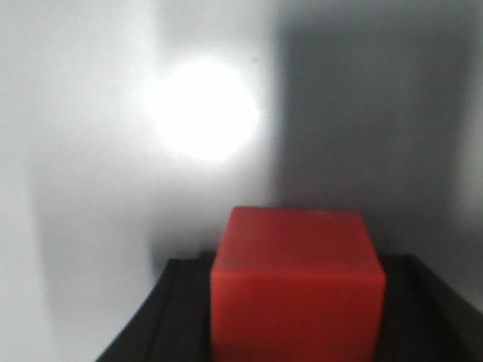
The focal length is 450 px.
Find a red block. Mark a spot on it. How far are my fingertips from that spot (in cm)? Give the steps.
Where the fingertips would meet: at (290, 279), depth ~ 12.0 cm
Red block: at (300, 278), depth ~ 9.0 cm
Ahead = object depth - fingertip depth = 9.0 - 12.0 = -3.0 cm
Right of the fingertips ~ 0.2 cm
Down from the fingertips ~ -0.8 cm
Total distance = sqrt(ahead**2 + right**2 + down**2) = sqrt((-3.0)**2 + 0.2**2 + (-0.8)**2) = 3.1 cm
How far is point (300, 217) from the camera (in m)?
0.114
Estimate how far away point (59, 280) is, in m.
0.134
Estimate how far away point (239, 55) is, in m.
0.113
